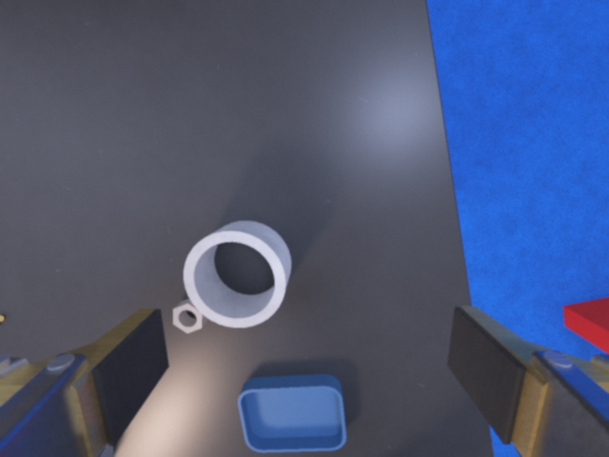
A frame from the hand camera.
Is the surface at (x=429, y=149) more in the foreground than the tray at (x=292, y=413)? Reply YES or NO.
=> YES
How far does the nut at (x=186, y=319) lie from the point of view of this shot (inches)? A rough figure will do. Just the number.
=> 12
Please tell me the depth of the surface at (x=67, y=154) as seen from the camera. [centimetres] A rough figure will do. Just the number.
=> 27
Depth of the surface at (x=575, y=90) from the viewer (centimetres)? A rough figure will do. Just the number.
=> 91
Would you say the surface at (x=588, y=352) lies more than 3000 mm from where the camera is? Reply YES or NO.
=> NO
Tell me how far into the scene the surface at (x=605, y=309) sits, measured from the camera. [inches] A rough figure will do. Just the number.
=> 39
